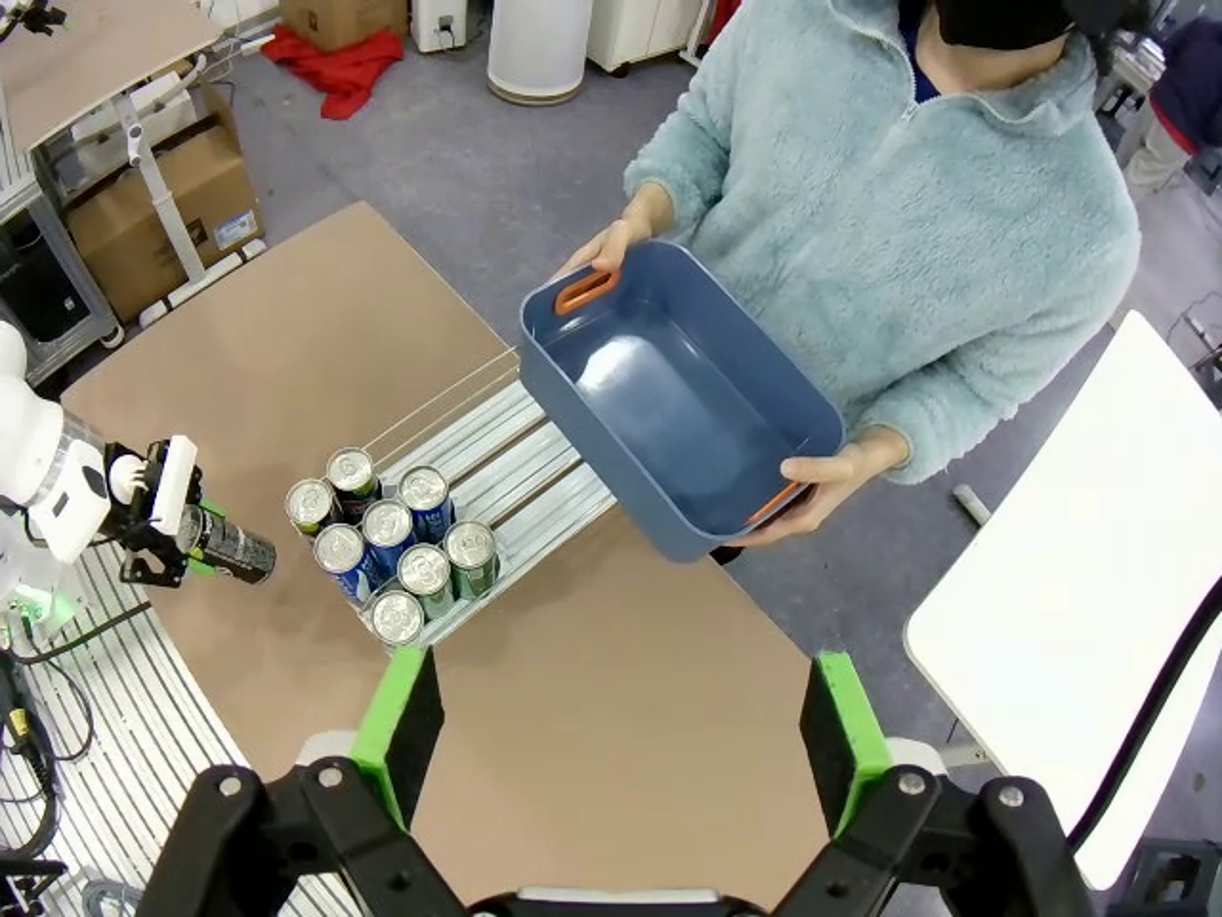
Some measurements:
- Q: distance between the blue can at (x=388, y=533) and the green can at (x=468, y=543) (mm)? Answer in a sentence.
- The actual distance between the blue can at (x=388, y=533) and the green can at (x=468, y=543) is close to 82 millimetres.
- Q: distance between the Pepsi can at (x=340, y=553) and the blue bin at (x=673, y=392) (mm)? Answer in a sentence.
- The actual distance between the Pepsi can at (x=340, y=553) and the blue bin at (x=673, y=392) is close to 373 millimetres.
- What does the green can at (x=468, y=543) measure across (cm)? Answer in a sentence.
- To fit around the green can at (x=468, y=543), the fingers should spread 4.8 centimetres.
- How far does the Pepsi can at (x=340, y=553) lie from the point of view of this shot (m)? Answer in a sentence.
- The Pepsi can at (x=340, y=553) appears at a camera distance of 0.644 metres.
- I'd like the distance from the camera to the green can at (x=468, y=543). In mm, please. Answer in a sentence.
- The camera sees the green can at (x=468, y=543) at a depth of 671 millimetres.
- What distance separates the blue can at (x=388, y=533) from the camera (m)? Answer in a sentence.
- The range from the camera to the blue can at (x=388, y=533) is 0.660 metres.
